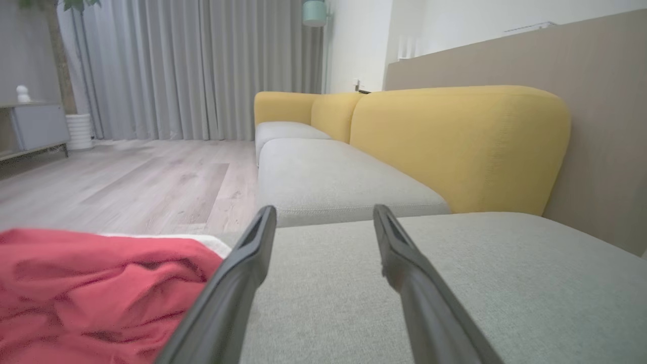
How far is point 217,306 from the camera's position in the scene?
61 millimetres

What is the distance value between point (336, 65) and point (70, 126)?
2.833 m

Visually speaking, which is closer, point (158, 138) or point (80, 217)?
point (80, 217)

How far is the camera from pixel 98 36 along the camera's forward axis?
273.4cm

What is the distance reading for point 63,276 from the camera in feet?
0.530

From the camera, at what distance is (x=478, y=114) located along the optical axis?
2.389ft

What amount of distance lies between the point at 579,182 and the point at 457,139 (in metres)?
0.384

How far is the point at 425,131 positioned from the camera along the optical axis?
94.3cm

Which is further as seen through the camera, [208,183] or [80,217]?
[208,183]

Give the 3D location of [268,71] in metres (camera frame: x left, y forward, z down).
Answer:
(0.757, 3.355, -1.674)

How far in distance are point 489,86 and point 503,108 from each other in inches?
5.80

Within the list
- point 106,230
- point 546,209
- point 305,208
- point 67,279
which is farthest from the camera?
point 106,230

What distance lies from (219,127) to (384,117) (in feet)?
9.343

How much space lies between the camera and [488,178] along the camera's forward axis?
0.717m

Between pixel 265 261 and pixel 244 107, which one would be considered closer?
pixel 265 261

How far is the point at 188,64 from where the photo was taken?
121.24 inches

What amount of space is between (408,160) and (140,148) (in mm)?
2930

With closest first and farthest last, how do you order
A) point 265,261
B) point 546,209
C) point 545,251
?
point 265,261 → point 545,251 → point 546,209

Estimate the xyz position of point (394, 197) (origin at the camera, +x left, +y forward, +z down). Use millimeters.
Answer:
(-199, 702, 13)

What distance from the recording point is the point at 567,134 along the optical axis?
708mm

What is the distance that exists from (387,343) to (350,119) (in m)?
1.645

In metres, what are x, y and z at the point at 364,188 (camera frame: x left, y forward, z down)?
(-0.118, 0.726, -0.014)

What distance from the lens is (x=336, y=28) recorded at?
2.843 metres
